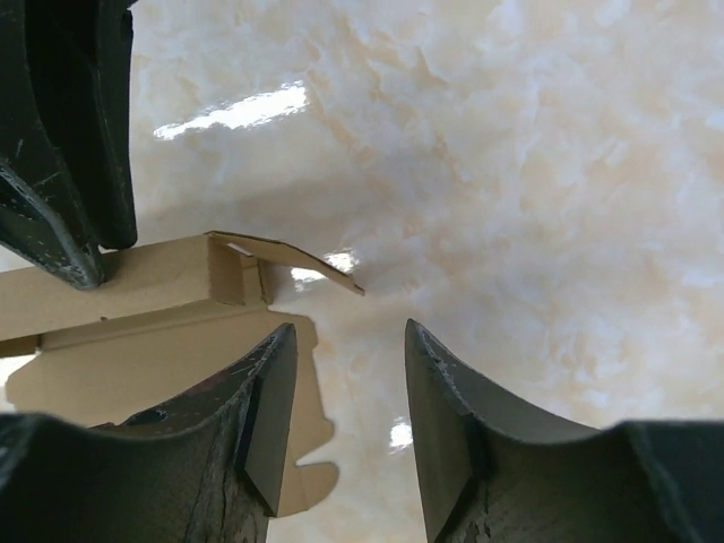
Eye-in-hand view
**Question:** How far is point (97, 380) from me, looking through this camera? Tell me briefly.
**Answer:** 9.2 inches from the camera.

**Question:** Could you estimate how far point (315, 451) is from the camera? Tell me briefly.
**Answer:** 9.0 inches, roughly.

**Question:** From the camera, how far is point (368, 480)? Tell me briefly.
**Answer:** About 9.0 inches from the camera.

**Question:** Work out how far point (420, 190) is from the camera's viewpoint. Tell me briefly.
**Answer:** I'd estimate 9.2 inches.

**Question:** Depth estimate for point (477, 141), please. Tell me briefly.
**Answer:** Roughly 9.3 inches from the viewpoint.

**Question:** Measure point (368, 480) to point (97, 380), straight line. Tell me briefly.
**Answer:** Approximately 6.0 inches.

